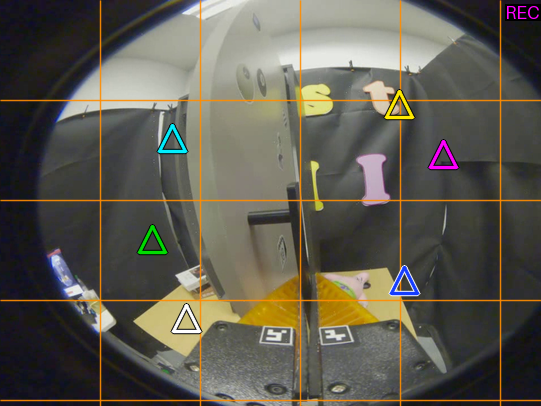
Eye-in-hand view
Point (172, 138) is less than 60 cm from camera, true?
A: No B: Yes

A

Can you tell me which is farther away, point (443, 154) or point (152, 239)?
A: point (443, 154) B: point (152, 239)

B

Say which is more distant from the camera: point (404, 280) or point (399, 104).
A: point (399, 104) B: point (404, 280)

B

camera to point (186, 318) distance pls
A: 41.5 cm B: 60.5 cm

B

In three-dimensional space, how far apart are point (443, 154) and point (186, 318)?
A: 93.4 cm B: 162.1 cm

B

